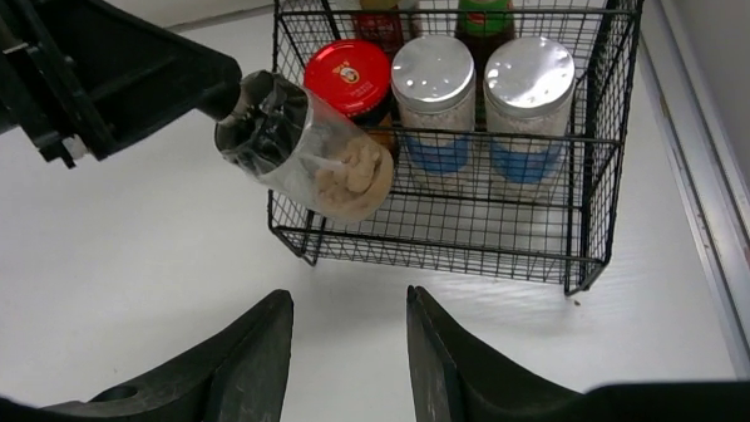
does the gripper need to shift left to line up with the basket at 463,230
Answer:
No
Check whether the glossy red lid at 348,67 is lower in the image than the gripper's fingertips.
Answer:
No
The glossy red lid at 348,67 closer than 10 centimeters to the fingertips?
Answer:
No
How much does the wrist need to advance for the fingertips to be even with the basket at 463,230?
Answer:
231 millimeters
